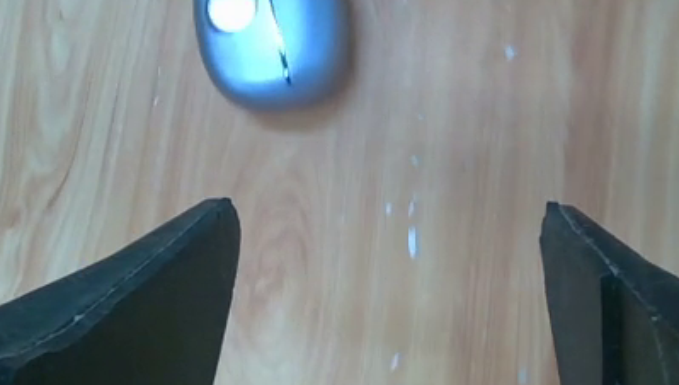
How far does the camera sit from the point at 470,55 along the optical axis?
23.9 centimetres

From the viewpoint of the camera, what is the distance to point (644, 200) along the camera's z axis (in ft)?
0.743

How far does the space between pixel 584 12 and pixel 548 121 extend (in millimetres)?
39

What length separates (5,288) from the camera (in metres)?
0.263

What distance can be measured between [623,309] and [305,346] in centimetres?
16.6

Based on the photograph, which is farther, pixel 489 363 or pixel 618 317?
pixel 489 363

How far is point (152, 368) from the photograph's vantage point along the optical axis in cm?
10.8

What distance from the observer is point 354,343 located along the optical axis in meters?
0.241

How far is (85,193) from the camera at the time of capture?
0.260 m

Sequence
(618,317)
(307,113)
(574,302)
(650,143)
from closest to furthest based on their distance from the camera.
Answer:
(618,317), (574,302), (650,143), (307,113)

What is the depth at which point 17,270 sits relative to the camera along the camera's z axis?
0.861 ft

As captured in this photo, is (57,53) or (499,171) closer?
(499,171)

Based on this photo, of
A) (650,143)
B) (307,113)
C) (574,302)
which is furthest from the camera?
(307,113)

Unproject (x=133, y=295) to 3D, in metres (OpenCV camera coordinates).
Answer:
(-0.027, 0.014, 0.102)

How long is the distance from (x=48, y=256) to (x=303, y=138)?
9.6cm

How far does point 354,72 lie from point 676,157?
4.29 inches

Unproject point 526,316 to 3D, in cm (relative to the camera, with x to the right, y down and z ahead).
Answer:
(6.0, 3.9, 23.1)

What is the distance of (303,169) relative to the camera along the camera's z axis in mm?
247

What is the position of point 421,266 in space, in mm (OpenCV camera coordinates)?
(27, 24, 238)

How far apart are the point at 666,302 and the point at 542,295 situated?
0.482 feet

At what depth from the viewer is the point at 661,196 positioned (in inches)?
8.88

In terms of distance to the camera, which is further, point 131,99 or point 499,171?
point 131,99

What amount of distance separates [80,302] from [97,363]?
0.034 ft
